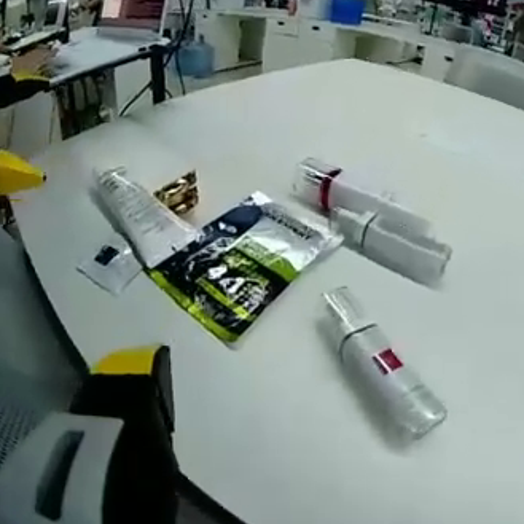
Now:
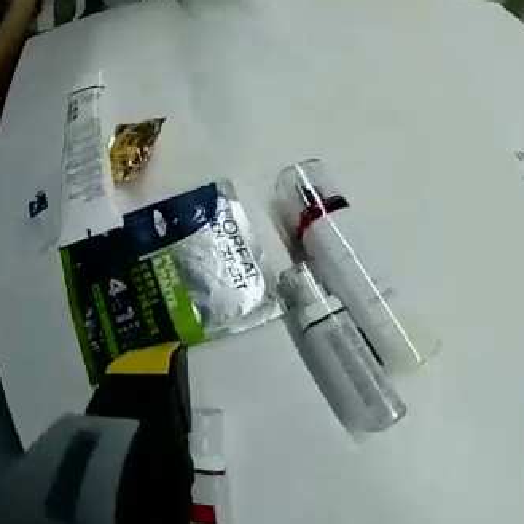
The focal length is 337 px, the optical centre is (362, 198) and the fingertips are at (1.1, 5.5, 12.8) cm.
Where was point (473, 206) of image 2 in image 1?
[413, 166]
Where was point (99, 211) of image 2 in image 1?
[175, 233]
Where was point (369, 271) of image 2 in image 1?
[377, 192]
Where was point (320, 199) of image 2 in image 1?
[327, 175]
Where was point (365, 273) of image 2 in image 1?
[375, 193]
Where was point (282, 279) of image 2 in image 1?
[329, 224]
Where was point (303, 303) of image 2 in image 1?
[350, 229]
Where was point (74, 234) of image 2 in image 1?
[161, 254]
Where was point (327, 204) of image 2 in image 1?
[331, 174]
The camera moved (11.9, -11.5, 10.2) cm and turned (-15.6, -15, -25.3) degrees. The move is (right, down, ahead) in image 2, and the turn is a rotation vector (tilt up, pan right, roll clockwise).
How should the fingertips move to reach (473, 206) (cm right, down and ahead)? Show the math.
Match in image 1: (413, 166)
Lens distortion: small
Corrected for the turn = (413, 166) rotated by (15.6, 15, 25.3) degrees = (545, 115)
Parallax in y = 115 - 206 = -91 px
Pixels from centre = 115 - 198 = -83 px
Depth = (focal length * move down - pixels from centre * move ahead) / parallax = (337 * (-11.5) - (-83) * 10.2) / (-91) = (-3875.5 - (-846.6)) / (-91) = -3028.9 / (-91) = 33.3 cm
Right of the camera: about 11.5 cm
Down from the camera: about 0.8 cm
Offset = (right, down, depth) - fingertips = (11.5, 0.8, 33.3) - (1.1, 5.5, 12.8) = (10.4, -4.7, 20.5) cm
Would closing now pinch that exact spot? no
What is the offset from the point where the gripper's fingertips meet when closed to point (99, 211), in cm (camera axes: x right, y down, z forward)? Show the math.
Match in image 1: (175, 233)
Lens distortion: too large to triangulate
Depth: about 19.5 cm
Right of the camera: about -19.6 cm
Down from the camera: about 0.9 cm
Offset = (right, down, depth) - fingertips = (-19.6, 0.9, 19.5) - (1.1, 5.5, 12.8) = (-20.7, -4.6, 6.7) cm
Would closing now pinch that exact spot? no
